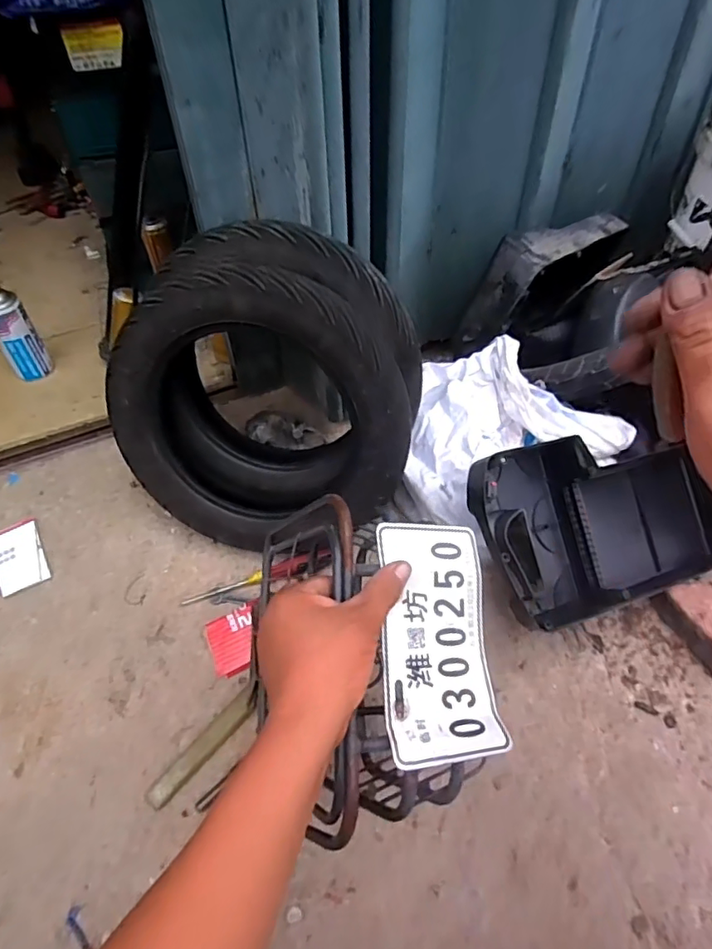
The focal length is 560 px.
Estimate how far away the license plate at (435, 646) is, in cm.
44.2
